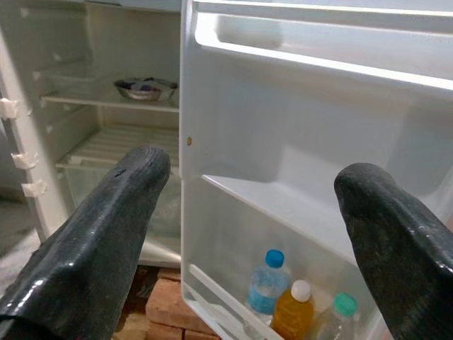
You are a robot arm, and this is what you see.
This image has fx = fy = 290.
<question>Quick check: width of the blue cap at (274, 256)? Tell me briefly.</question>
<answer>The blue cap at (274, 256) has a width of 0.028 m.</answer>
<question>I'm curious how wide the white cap at (301, 290) is. Tell me briefly.</question>
<answer>Edge to edge, the white cap at (301, 290) spans 0.029 m.</answer>
